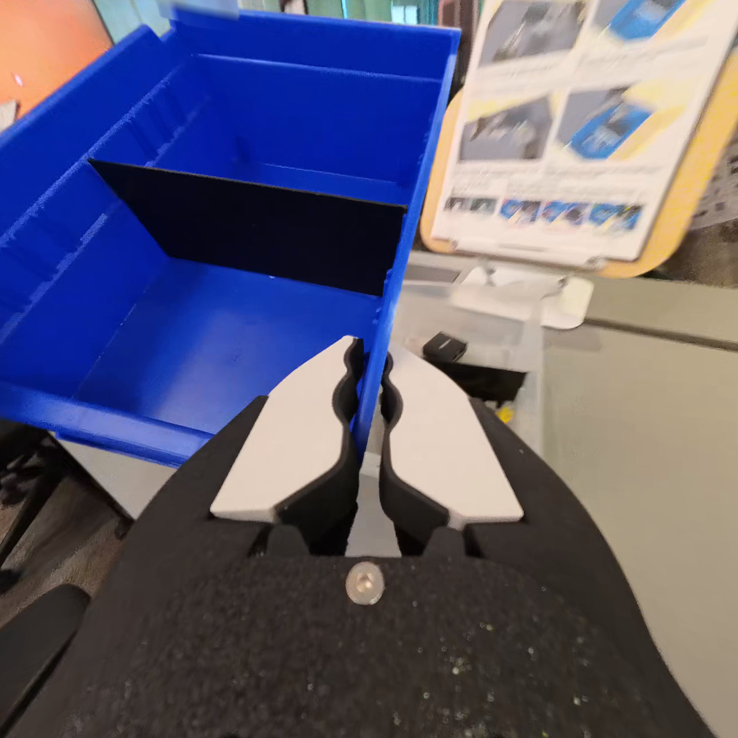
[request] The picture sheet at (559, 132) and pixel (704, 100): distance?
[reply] Measured in 3D, the distance from the picture sheet at (559, 132) to pixel (704, 100) is 13.8 cm.
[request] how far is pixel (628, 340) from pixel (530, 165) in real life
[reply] In the real scene, pixel (530, 165) and pixel (628, 340) are separated by 29.8 cm, point to point.
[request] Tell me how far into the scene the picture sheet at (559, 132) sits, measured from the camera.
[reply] The picture sheet at (559, 132) is at a depth of 41.2 cm.
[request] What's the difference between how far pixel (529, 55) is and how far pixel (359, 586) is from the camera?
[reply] The depth of pixel (529, 55) minus the depth of pixel (359, 586) comes out to 36.5 cm.
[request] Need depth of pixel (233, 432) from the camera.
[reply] The photo places pixel (233, 432) at a depth of 8.1 cm.
